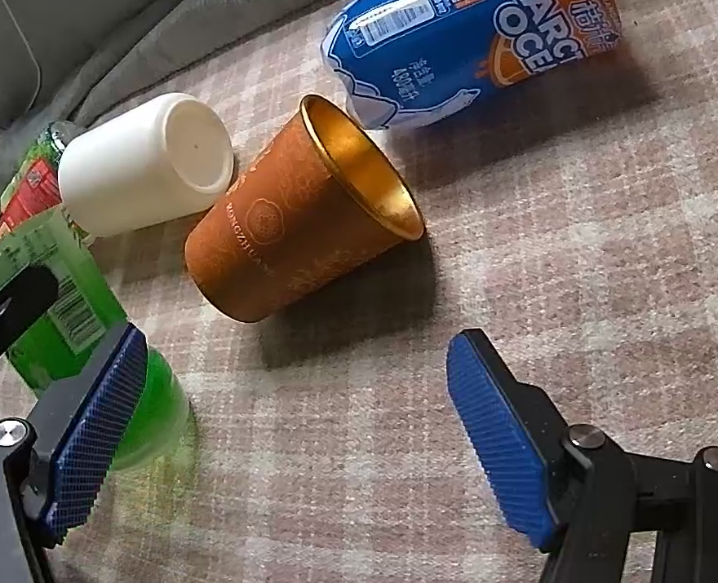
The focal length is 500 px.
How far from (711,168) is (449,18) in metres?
0.117

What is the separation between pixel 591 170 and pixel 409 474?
0.133m

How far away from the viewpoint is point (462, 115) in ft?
0.718

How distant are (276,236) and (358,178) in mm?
54

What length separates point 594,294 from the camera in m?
0.164

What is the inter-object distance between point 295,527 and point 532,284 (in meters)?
0.131

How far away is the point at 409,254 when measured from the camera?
8.27 inches

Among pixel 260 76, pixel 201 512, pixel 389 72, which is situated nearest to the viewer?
pixel 389 72

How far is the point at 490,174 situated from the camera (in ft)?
0.665

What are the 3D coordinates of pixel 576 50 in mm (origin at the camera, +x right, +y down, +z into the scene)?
(90, -90, 170)

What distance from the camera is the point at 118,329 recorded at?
106 millimetres

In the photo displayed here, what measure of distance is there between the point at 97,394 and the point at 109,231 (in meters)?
0.234

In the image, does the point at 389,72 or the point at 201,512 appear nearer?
the point at 389,72

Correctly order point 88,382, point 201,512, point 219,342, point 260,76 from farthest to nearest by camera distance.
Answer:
point 260,76
point 219,342
point 201,512
point 88,382

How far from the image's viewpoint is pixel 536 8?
157 millimetres

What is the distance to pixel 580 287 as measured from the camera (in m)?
0.168

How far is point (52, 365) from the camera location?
0.168 metres

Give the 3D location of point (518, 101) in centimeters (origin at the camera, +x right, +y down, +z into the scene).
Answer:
(7.4, -8.2, 20.6)

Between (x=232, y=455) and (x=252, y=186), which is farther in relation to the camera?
(x=232, y=455)

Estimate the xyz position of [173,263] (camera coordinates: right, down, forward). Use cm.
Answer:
(-11.0, -1.5, 28.6)

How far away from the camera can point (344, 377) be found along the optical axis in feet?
0.670

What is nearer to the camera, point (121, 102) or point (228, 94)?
point (228, 94)

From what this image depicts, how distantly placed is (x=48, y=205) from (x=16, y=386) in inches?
6.27
